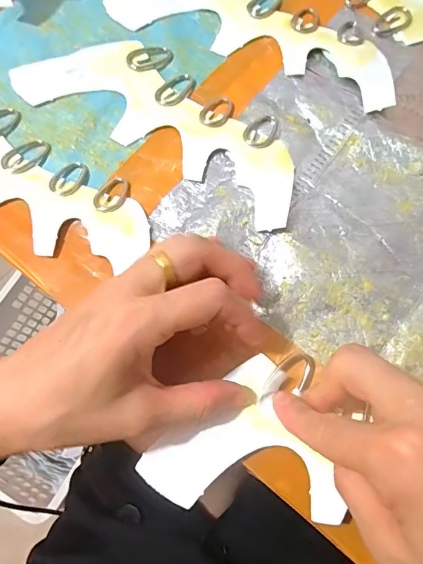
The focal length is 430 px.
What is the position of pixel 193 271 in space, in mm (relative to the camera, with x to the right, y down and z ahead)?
(-9, -5, 219)

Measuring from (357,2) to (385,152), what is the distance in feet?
0.456

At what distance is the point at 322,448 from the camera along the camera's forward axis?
18.9 centimetres

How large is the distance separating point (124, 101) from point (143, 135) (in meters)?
0.033

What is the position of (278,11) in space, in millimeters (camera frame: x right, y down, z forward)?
(52, -209, 329)

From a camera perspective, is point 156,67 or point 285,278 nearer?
point 285,278

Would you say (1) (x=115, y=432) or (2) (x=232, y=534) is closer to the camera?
(1) (x=115, y=432)

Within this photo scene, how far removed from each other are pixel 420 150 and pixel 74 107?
0.245 metres

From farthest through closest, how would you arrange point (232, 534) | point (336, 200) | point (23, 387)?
point (232, 534) > point (336, 200) > point (23, 387)

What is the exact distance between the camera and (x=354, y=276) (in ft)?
0.841

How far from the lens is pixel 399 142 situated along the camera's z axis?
11.14 inches

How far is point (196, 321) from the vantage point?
0.201 m

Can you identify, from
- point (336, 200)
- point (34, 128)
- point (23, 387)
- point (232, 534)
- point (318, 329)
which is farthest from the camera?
point (232, 534)

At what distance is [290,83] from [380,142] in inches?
3.07

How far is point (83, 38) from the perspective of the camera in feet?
1.109

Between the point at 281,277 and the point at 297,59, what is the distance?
0.549 ft

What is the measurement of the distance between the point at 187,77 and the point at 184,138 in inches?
2.10

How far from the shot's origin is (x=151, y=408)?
208 millimetres

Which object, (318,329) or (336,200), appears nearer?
(318,329)

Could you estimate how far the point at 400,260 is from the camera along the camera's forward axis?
260mm

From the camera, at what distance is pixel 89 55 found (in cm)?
33.2

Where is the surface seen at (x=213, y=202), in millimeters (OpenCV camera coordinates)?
(2, -52, 282)

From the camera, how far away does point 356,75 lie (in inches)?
11.84
